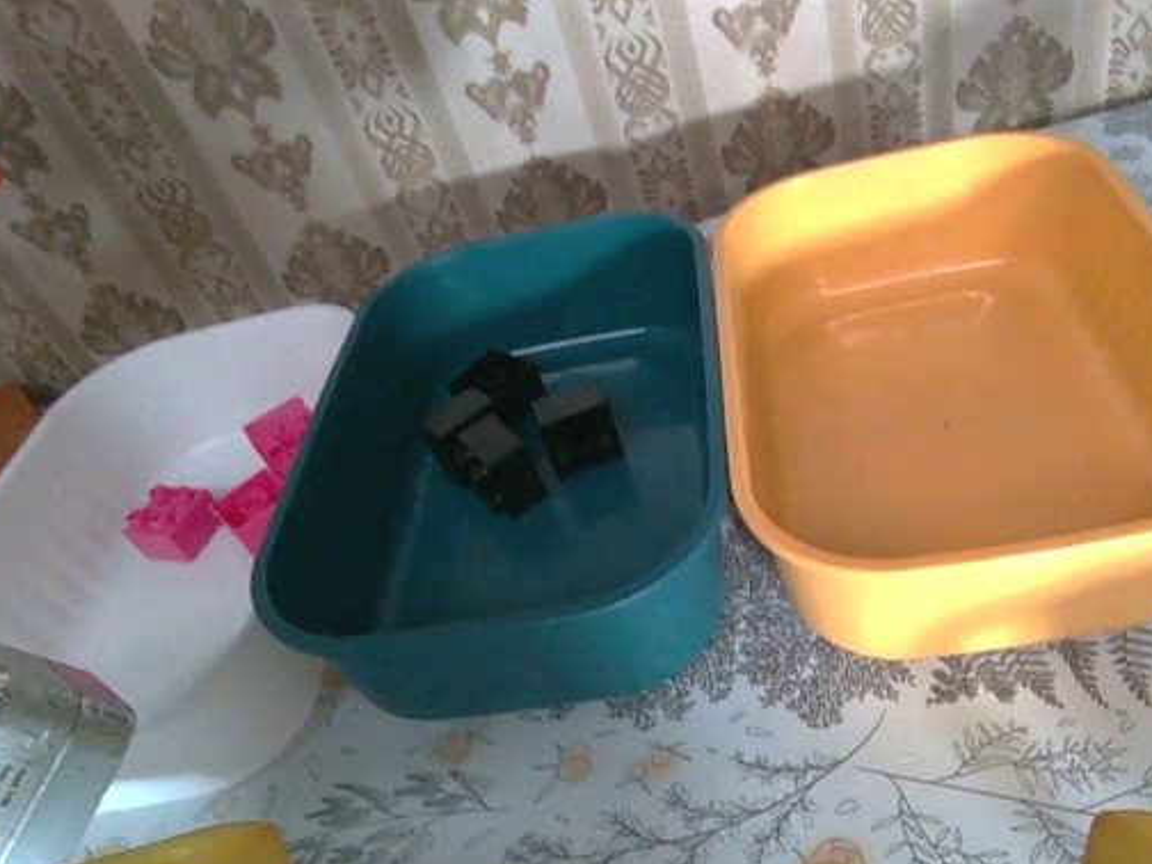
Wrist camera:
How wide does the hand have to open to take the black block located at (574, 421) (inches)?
around 1.2 in

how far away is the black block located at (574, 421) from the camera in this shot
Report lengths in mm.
around 379 mm

